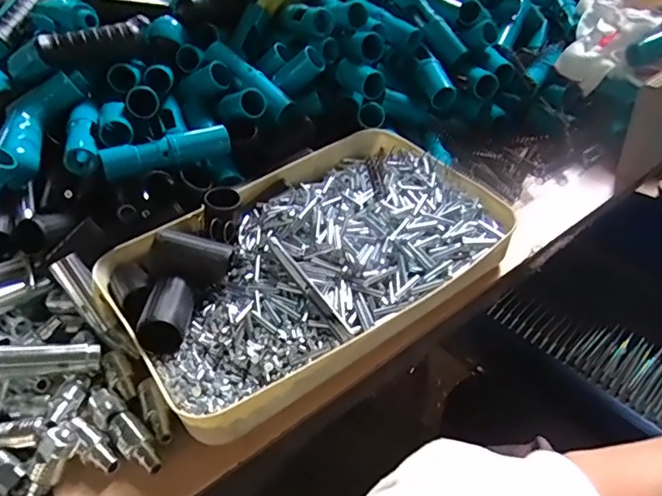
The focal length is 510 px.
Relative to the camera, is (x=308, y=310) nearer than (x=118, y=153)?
Yes

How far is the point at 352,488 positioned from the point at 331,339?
869mm

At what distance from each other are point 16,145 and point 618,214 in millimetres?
704

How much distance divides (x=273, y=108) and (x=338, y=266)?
0.222 m

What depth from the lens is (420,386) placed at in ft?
3.598

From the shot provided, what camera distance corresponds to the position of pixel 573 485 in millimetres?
245

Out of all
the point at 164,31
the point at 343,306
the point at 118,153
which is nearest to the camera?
the point at 343,306

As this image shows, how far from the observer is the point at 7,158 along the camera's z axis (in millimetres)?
452

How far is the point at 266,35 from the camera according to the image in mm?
615

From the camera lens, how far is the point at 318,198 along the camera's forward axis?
0.477m

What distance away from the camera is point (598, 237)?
716 mm

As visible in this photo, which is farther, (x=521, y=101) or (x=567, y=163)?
(x=521, y=101)

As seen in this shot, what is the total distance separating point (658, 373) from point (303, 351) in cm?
52.8

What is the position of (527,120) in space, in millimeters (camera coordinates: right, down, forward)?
(239, -155, 613)

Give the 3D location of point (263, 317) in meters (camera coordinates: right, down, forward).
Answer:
(-0.052, 0.054, 0.400)

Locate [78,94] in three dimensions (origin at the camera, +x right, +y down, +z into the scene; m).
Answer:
(-0.253, -0.154, 0.524)

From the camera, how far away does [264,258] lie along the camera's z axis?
44.0cm

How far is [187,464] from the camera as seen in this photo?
0.356m

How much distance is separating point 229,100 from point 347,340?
1.046ft

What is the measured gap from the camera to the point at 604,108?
57.2 cm

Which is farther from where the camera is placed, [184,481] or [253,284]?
[253,284]

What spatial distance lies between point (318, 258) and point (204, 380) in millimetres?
130

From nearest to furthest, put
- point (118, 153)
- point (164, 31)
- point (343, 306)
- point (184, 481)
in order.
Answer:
1. point (184, 481)
2. point (343, 306)
3. point (118, 153)
4. point (164, 31)
